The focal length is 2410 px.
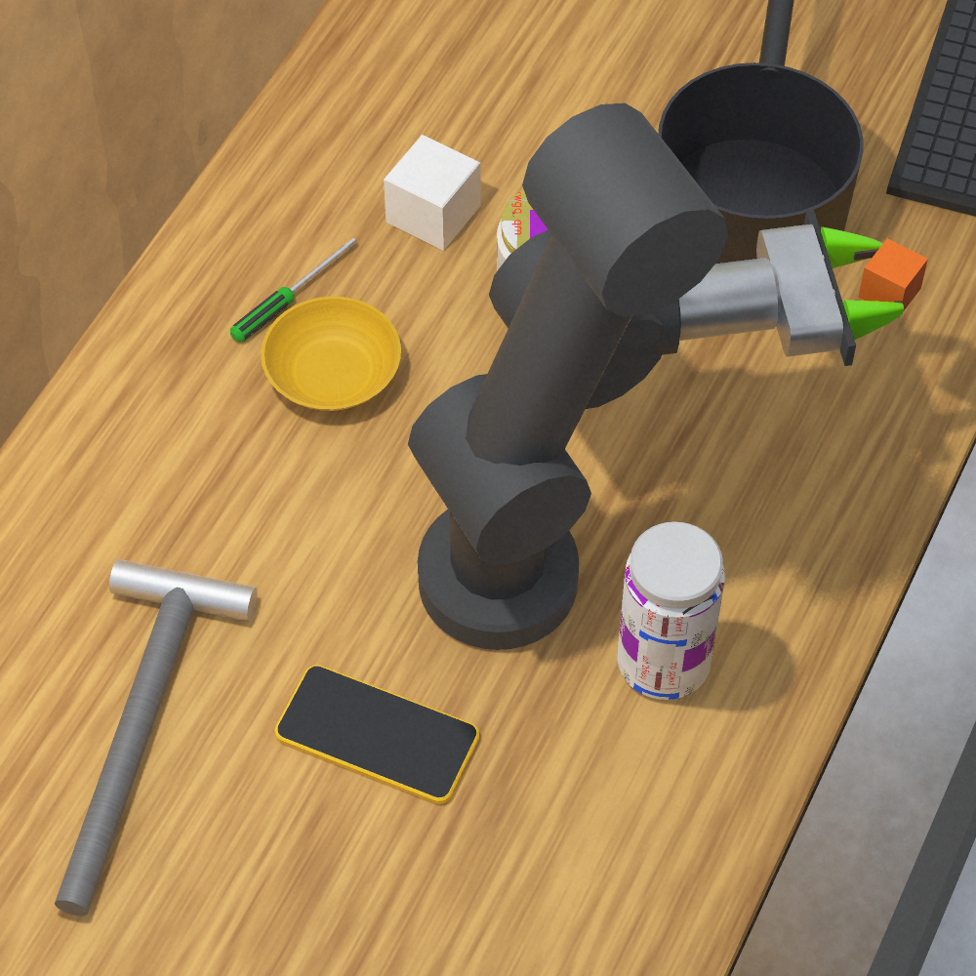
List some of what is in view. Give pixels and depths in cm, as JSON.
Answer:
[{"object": "cube", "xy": [432, 192], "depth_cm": 200.7}, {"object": "block", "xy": [893, 274], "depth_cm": 179.7}]

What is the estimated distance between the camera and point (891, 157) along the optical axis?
2.10 metres

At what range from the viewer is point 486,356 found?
1987 mm

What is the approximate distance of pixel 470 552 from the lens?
1.77 m

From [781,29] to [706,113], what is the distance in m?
0.10

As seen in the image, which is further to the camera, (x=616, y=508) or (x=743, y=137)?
(x=743, y=137)

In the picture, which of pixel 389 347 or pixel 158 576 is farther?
pixel 389 347

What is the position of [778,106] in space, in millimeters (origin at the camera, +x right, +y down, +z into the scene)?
(250, -328, 2072)

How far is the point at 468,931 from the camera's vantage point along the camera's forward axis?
171.1cm

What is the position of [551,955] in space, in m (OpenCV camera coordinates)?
(0.045, 0.330, 1.701)

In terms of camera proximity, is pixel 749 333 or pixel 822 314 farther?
pixel 749 333

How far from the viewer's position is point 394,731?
1789 millimetres

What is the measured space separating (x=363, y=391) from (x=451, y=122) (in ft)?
1.00

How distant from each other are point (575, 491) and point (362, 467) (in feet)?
0.90

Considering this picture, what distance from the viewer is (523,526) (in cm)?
170.9

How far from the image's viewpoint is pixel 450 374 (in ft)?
6.49

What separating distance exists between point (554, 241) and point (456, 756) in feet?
1.37

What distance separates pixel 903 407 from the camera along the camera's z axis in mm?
1960
